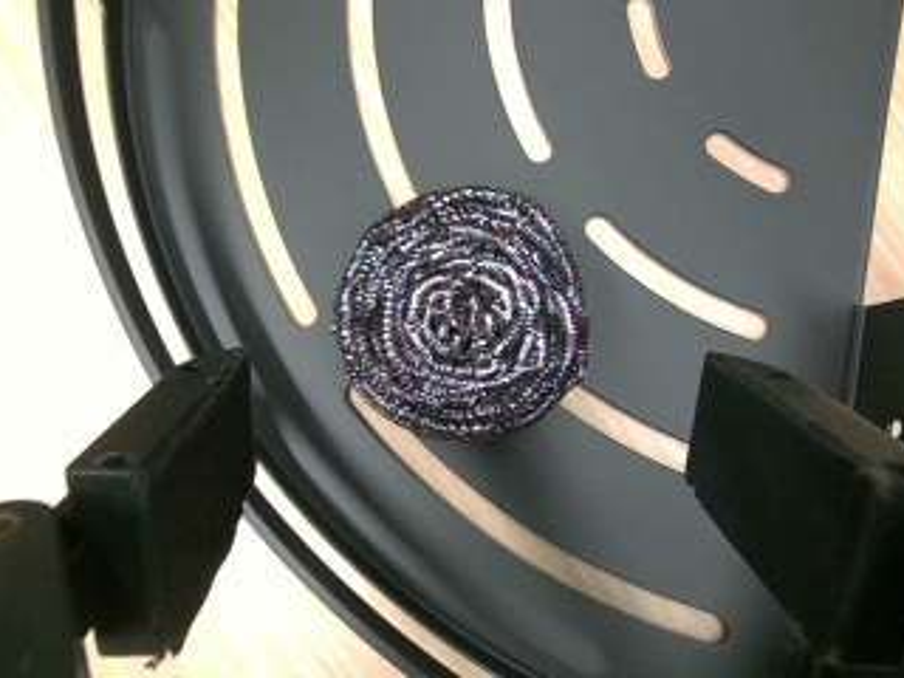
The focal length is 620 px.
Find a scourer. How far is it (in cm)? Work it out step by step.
Pixel: (461, 331)
Edges: (422, 195), (497, 435)
Apparent size = √((497 − 422)² + (435 − 195)²) = 251 px
True size ≈ 5.7 cm
Distance from the camera = focal length × true size ÷ apparent size = 620 × 5.7 ÷ 251 = 14.1 cm
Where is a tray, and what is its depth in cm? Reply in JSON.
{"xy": [716, 86], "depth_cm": 17.1}
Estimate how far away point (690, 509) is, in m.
0.165
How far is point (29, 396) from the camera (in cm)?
18.0
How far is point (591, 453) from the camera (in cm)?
16.8
